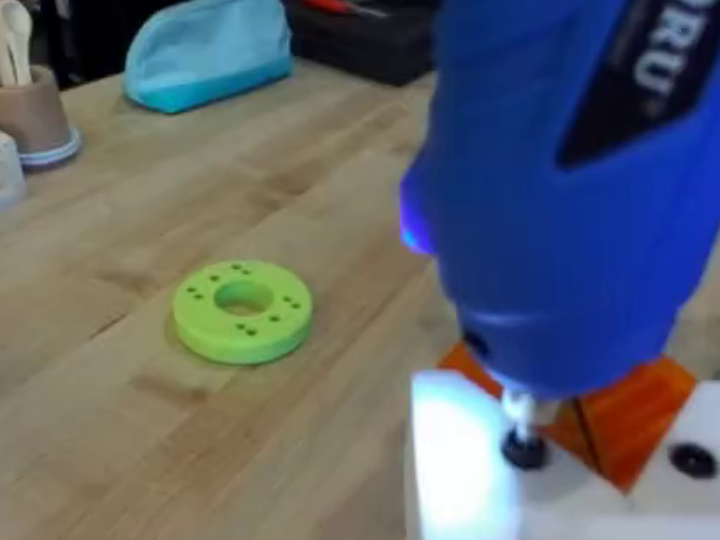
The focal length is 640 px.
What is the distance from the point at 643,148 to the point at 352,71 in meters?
0.807

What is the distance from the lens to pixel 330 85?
0.805m

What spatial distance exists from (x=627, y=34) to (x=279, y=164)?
0.566 meters

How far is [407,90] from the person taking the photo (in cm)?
82.0

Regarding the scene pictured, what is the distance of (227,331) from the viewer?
15.32 inches

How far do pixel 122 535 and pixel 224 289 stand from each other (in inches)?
6.77

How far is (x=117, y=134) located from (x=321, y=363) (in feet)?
1.191

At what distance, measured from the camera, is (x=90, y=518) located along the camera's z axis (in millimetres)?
302

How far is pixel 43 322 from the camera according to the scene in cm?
40.8

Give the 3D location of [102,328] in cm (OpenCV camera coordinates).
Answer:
(-16.2, 3.7, 40.9)

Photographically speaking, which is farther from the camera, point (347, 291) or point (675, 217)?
point (347, 291)

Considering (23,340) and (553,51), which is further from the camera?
(23,340)

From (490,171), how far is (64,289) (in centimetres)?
41.8

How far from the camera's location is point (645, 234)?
7.7cm

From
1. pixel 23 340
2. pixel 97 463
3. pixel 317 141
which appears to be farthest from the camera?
pixel 317 141

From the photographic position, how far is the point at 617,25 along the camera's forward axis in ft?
0.220

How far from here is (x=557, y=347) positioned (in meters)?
0.089

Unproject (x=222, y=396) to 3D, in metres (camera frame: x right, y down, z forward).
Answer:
(-0.079, 0.074, 0.372)

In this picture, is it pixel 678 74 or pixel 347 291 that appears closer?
pixel 678 74

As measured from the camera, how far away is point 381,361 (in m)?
0.411

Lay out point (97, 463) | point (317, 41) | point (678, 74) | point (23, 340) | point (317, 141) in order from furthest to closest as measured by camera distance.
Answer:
point (317, 41) > point (317, 141) > point (23, 340) > point (97, 463) > point (678, 74)

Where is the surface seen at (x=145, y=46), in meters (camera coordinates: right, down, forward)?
(-0.211, -0.219, 0.646)

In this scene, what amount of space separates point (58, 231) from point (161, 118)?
0.219 m
